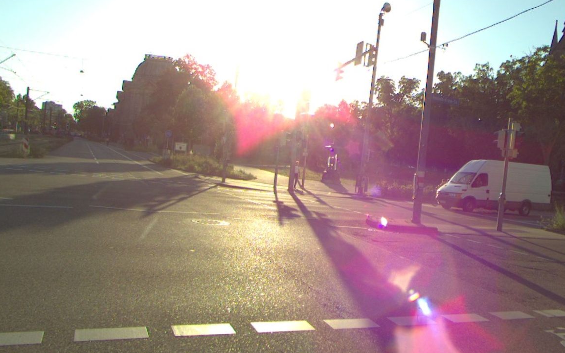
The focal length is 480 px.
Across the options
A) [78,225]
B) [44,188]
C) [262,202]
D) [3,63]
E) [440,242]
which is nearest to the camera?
[78,225]

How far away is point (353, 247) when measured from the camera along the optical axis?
9.12 metres

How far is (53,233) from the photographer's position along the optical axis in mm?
7621

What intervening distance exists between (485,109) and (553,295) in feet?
151

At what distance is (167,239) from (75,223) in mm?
1806

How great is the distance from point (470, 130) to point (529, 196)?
27004 mm

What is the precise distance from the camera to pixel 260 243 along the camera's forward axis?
8.55m

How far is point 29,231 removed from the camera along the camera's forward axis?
7.65 meters

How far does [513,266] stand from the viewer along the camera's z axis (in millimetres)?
8719

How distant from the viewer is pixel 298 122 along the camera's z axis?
85.2 feet

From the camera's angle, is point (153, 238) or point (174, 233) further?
point (174, 233)

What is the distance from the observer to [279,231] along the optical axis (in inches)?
397

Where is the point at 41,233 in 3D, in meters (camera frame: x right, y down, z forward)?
(-3.50, 0.81, 7.61)

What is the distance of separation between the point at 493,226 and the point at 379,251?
29.7 ft

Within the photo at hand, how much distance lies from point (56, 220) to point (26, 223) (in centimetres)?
53

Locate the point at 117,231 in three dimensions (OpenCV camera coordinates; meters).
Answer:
(-2.67, 0.88, 8.35)

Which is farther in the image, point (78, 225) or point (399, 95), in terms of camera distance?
point (399, 95)

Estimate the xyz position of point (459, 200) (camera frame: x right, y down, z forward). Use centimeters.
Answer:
(887, 117, 2323)

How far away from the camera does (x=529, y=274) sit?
26.4ft

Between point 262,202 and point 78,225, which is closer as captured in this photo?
point 78,225

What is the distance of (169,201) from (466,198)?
15.6 metres

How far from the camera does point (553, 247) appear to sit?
1214 cm

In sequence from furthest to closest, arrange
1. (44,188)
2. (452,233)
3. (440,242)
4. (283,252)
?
(44,188) → (452,233) → (440,242) → (283,252)
